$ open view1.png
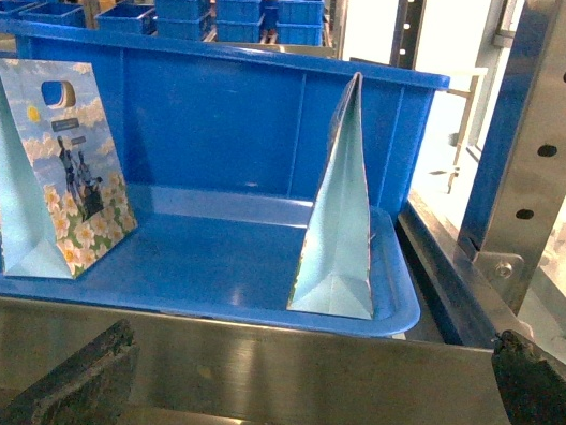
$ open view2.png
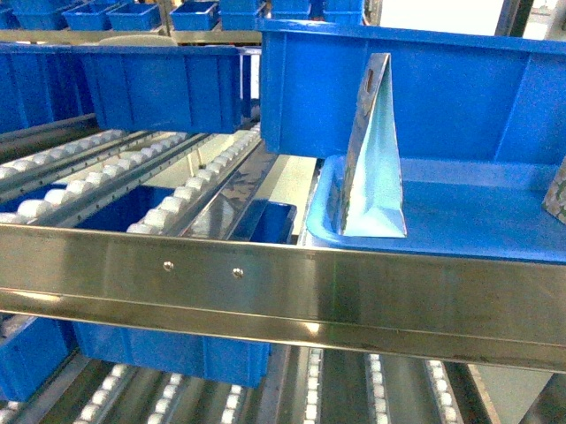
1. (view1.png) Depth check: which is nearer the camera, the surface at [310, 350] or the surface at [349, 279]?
The surface at [310, 350].
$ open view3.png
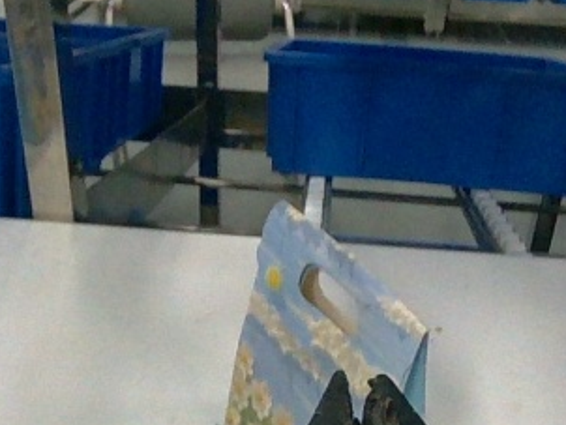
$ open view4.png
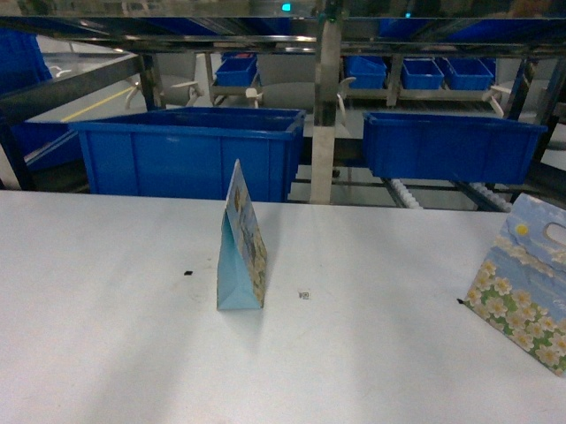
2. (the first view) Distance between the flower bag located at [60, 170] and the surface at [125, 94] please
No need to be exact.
17 centimetres.
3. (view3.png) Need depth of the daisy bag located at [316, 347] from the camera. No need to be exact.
37 centimetres.
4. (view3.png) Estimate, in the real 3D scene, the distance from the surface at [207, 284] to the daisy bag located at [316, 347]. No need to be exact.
25 centimetres.
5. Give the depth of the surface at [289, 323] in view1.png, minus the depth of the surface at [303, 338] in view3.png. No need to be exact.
-15 centimetres.
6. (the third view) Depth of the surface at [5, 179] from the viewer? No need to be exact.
74 centimetres.
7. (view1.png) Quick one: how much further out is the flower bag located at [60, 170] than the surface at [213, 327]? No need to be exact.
9 centimetres.
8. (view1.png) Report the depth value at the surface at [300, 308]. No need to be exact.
29 centimetres.
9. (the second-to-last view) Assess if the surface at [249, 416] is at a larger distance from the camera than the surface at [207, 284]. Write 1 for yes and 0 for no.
0
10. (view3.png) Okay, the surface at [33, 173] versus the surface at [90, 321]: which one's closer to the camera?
The surface at [90, 321].
